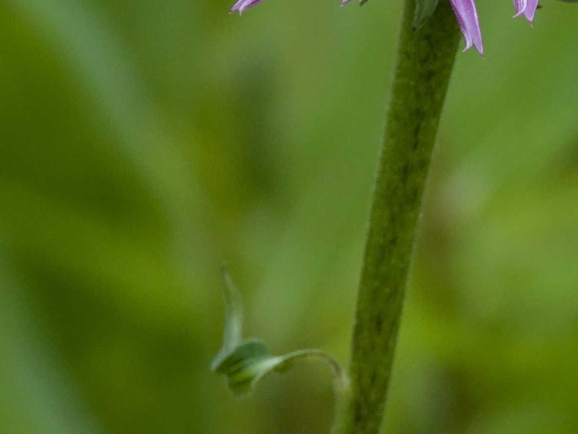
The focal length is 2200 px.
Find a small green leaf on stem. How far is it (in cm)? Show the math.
Pixel: (255, 350)
Endpoints: (224, 333), (344, 389)
Size in pixels = sqrt((344 - 224)^2 + (389 - 333)^2) = 132 px
Physical size ≈ 1.5 cm
Depth = focal length * physical size / size in pixels = 2200 * 1.5 / 132 = 25.0 cm
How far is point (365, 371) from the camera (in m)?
0.240
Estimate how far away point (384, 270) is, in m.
0.239
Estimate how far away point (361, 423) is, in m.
0.239
